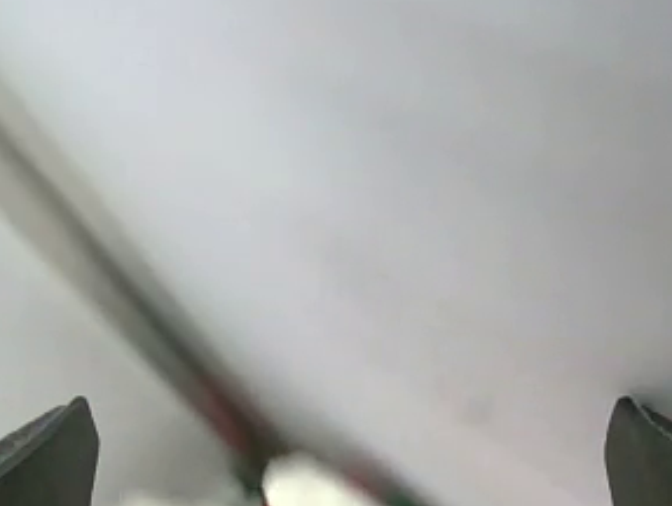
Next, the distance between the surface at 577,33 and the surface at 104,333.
Approximately 0.37m.
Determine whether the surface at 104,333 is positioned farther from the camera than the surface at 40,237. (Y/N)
Y.
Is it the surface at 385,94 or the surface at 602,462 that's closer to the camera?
The surface at 385,94.
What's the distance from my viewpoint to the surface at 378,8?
Approximately 0.12m.
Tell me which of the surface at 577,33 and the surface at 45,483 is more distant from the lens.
The surface at 45,483.
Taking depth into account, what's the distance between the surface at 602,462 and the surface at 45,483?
Approximately 0.11m.
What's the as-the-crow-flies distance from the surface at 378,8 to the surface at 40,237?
Approximately 0.29m.
